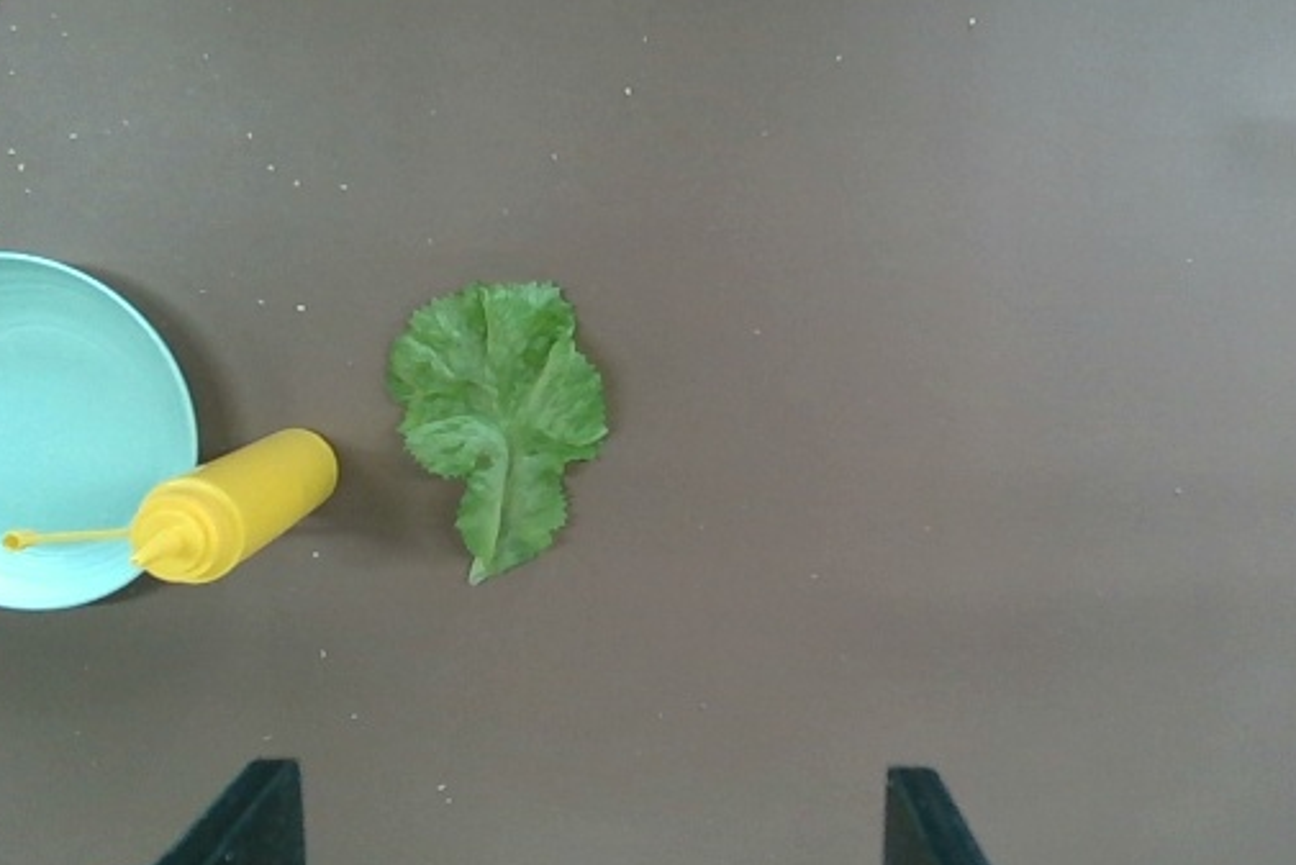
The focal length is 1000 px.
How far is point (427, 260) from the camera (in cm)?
54.7
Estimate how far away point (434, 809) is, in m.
0.600
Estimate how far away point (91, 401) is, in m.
0.556
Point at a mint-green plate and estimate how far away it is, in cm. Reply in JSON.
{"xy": [14, 399], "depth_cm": 55.7}
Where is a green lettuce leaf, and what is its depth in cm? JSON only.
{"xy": [494, 383], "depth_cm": 54.7}
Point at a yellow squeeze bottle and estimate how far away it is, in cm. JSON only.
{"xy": [237, 501], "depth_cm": 43.7}
